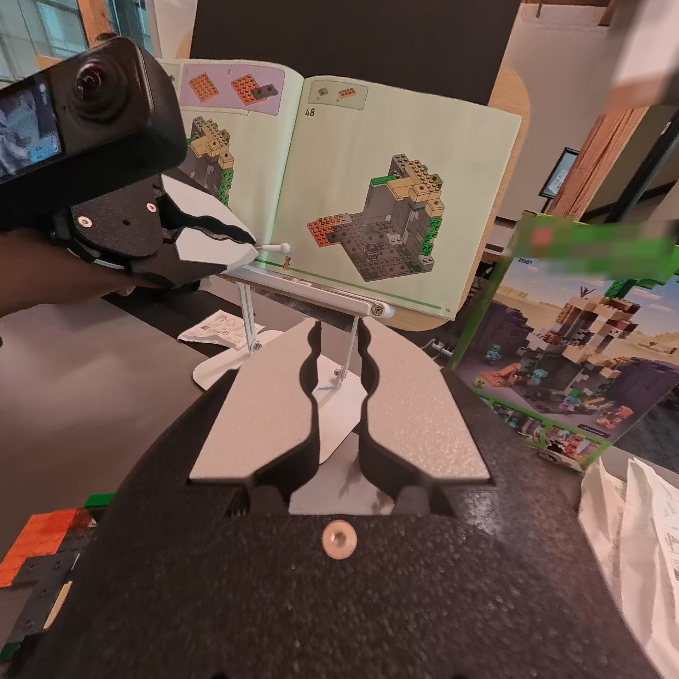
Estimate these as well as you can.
Need depth of the spot at x=400, y=431 from the camera.
A: 36 mm B: 74 mm

B

Need depth of the spot at x=21, y=58 from the camera.
A: 4382 mm B: 11440 mm C: 7080 mm

A

Need depth of the set box seen at x=573, y=360 from the camera.
A: 646 mm B: 215 mm C: 448 mm D: 311 mm

D

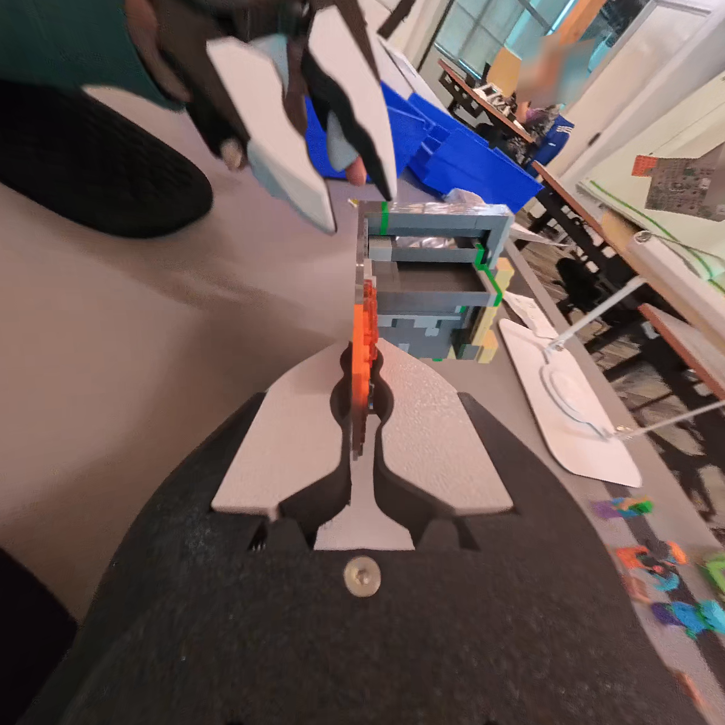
Need depth of the orange plate seen at x=359, y=333 from the camera.
A: 64 mm B: 25 mm C: 101 mm D: 40 mm

C

Need depth of the lego build seen at x=431, y=294 from the camera.
A: 260 mm B: 446 mm C: 152 mm D: 89 mm

C

Need depth of the spot at x=503, y=180 from the camera.
A: 1304 mm B: 632 mm

B

